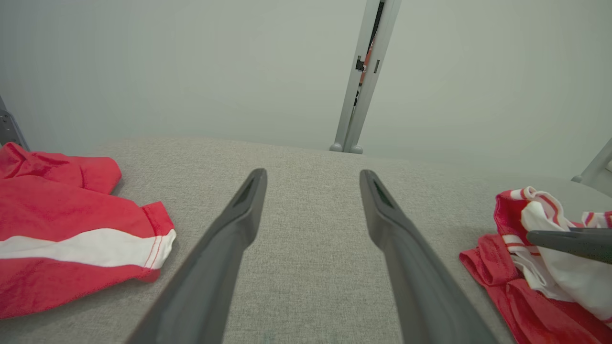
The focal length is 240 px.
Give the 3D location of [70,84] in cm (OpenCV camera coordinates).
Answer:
(-64.4, -21.7, 61.1)

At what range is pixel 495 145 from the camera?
77.6 centimetres

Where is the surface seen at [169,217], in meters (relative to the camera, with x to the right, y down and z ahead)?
(-0.134, 0.054, 0.230)

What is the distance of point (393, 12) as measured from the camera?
0.56 metres

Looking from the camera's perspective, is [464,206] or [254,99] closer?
[464,206]

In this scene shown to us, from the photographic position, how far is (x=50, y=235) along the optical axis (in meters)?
0.18

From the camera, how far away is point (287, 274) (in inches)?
8.06

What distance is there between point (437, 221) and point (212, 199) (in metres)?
0.27

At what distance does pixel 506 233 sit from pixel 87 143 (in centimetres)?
100.8

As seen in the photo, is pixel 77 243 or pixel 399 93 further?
pixel 399 93

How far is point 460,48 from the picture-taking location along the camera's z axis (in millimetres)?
612

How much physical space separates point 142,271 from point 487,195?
46.2cm

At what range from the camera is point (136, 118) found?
0.67m

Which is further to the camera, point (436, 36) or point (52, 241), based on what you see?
point (436, 36)

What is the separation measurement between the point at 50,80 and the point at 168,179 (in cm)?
65.7

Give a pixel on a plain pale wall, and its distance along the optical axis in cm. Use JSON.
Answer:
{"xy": [191, 72], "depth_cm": 61.4}

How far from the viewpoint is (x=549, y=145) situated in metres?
0.79

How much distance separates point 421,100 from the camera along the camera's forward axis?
68.2 centimetres

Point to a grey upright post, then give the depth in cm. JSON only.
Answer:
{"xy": [358, 96], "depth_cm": 67.6}
